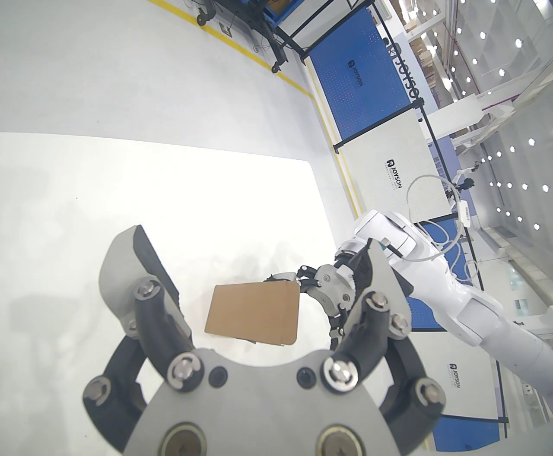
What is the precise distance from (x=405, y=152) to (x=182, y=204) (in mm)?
3111

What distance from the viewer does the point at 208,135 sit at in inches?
51.25

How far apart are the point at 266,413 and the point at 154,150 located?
40.3 centimetres

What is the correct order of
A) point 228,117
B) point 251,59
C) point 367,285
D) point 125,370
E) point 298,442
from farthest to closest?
point 251,59 > point 228,117 > point 367,285 > point 125,370 > point 298,442

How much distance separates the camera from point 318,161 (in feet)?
8.325

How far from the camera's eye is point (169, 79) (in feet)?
3.892

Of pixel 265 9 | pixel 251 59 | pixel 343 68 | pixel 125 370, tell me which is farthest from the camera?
pixel 343 68

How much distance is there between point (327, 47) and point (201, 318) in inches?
157.34

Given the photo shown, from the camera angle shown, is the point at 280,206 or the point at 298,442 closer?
the point at 298,442

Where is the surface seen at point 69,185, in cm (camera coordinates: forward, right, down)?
(24.9, -24.8, -6.0)

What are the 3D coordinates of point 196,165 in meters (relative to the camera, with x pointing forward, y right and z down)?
(0.411, -0.135, -0.133)

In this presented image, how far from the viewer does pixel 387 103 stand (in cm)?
259.4

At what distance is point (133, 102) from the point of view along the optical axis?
0.987m

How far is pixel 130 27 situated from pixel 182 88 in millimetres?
420

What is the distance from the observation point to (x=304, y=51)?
308.7cm

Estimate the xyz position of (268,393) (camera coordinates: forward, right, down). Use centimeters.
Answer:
(5.2, 0.1, 4.2)

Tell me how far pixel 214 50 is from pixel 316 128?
163.9 cm

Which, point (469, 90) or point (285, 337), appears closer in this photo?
point (285, 337)

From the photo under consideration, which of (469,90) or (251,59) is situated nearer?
(251,59)

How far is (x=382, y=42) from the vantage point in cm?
247.0

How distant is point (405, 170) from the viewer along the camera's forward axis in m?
2.618

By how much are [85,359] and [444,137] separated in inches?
181.75

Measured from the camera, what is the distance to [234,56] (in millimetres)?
1754
